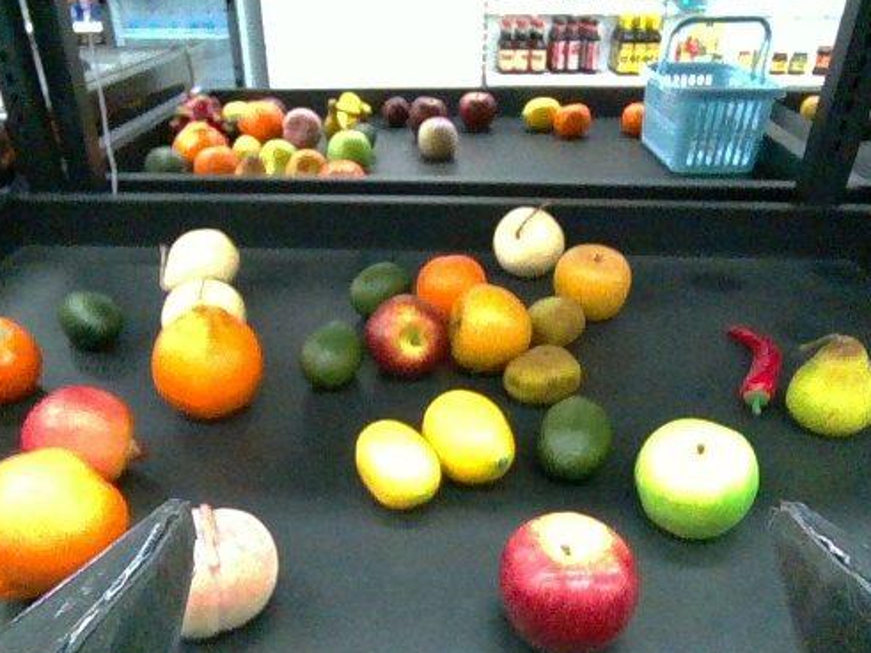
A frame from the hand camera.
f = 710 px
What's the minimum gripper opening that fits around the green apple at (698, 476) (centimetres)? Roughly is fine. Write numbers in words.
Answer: Nine centimetres
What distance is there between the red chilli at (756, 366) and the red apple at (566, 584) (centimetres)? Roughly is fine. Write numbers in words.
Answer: Forty-one centimetres
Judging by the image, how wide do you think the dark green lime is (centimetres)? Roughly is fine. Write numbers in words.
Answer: Six centimetres
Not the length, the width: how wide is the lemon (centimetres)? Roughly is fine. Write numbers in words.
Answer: Six centimetres
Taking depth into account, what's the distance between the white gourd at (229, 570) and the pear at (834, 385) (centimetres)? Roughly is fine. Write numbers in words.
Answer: Fifty-three centimetres
